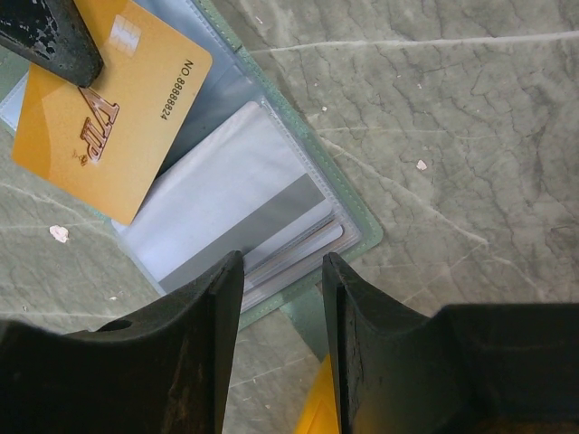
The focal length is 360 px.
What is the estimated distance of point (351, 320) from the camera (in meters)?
0.08

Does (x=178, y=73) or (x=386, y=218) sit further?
(x=386, y=218)

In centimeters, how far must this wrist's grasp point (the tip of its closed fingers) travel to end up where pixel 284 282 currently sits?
1.4

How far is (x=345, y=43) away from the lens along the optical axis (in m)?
0.14

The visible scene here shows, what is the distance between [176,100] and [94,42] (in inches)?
1.22

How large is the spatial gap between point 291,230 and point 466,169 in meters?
0.08

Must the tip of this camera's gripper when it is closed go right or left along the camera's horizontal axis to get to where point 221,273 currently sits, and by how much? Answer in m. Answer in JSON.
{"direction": "left", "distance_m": 0.022}

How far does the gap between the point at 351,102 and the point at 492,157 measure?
0.209 ft

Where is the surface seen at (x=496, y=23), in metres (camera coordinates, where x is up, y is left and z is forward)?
(0.074, -0.077, 0.135)

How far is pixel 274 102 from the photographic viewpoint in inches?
5.69

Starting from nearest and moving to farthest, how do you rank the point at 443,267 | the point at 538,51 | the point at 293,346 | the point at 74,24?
the point at 74,24
the point at 538,51
the point at 443,267
the point at 293,346

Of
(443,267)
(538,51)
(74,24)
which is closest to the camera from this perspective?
(74,24)

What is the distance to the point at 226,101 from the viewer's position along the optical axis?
0.14 meters

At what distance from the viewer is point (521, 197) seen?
0.15 metres

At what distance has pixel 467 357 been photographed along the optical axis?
0.03 metres

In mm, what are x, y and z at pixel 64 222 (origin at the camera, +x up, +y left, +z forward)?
(-4, 119, 180)

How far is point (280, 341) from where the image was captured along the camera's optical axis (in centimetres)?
18.4

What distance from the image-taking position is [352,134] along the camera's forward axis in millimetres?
153

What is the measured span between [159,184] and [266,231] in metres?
0.05

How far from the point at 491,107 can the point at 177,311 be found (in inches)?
5.50

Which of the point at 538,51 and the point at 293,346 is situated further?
the point at 293,346

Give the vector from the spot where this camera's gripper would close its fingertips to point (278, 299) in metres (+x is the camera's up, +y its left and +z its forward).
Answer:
(-0.025, 0.006, 0.026)

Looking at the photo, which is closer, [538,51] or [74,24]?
[74,24]

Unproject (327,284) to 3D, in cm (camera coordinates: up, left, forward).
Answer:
(-2.4, -1.1, 12.1)

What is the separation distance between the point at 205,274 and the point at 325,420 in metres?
0.08

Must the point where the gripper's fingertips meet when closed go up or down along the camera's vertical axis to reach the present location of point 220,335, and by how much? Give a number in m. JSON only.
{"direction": "down", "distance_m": 0.018}

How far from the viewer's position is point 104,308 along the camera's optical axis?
19.2 centimetres
